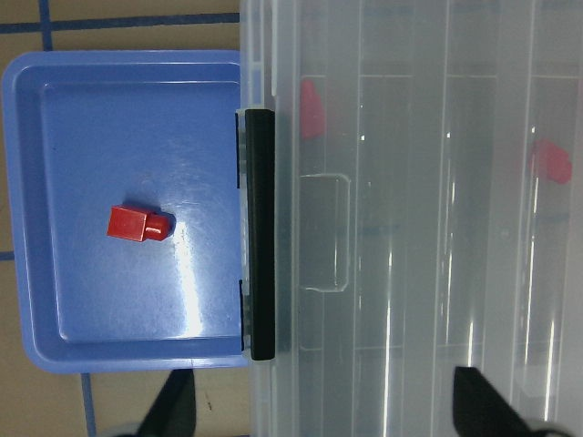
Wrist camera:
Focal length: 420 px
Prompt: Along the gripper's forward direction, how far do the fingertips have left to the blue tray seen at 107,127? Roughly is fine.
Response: 30 centimetres

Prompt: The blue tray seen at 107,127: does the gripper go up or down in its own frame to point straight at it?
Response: up

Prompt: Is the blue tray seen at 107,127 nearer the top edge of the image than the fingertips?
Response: yes

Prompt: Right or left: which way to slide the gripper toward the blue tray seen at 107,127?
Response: left

